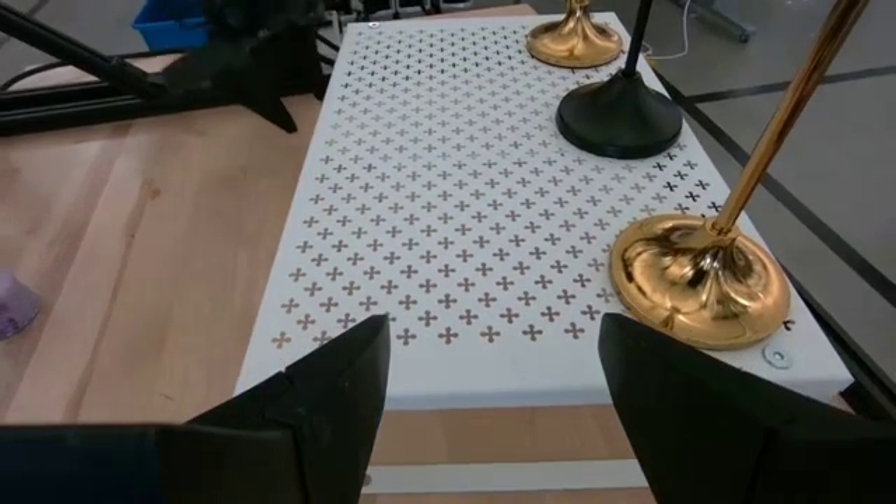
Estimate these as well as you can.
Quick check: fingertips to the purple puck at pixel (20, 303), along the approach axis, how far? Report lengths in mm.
211 millimetres
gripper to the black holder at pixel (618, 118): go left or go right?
right
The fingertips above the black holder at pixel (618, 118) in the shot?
no
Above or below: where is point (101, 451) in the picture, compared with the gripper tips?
below
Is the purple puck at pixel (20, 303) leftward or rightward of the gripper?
left
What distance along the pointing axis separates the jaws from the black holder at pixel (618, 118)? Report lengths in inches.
6.1 inches
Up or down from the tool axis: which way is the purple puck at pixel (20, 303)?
down
